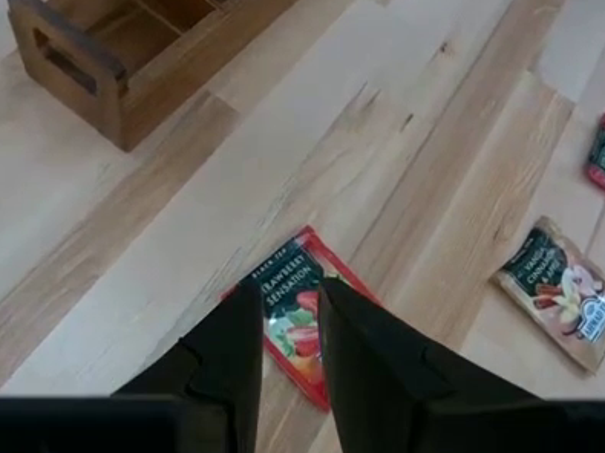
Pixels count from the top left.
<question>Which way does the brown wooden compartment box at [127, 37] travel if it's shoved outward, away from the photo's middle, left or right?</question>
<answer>Left.</answer>
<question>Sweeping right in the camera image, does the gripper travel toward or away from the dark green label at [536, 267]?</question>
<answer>Toward.</answer>
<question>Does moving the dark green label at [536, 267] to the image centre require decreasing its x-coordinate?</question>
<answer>Yes.</answer>
